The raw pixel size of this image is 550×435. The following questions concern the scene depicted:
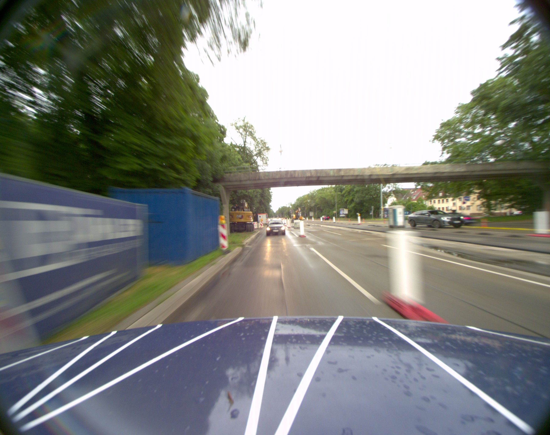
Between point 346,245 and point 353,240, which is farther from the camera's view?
point 353,240

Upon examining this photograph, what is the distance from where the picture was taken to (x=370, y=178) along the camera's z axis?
17448 millimetres

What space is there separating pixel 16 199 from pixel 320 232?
19326mm

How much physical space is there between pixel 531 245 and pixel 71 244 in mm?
14470

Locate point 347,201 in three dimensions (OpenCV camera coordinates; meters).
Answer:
(25.23, -6.44, 68.53)

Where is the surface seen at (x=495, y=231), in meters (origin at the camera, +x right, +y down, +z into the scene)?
(14.92, 0.82, 13.16)

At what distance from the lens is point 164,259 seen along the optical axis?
578 centimetres

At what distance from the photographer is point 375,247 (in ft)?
30.8

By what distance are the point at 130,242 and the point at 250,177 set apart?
13485 mm

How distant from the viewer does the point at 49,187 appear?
22.4 feet

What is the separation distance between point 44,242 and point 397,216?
22832mm

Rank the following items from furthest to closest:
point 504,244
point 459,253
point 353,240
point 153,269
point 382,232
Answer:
point 382,232 → point 353,240 → point 504,244 → point 459,253 → point 153,269

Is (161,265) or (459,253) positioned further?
(459,253)

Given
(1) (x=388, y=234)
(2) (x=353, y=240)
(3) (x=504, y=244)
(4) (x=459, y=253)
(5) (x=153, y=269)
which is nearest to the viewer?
(5) (x=153, y=269)

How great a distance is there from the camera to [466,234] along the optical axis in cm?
1242

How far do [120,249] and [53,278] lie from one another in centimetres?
164

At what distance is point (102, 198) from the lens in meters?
8.66

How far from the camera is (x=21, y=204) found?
2.06 m

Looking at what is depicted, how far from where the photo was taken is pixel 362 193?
5363cm

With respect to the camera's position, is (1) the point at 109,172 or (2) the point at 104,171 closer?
(1) the point at 109,172

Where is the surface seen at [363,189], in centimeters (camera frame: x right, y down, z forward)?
(2539, -865, 5597)

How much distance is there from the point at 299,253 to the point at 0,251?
7.99 metres

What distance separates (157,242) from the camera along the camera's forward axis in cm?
573
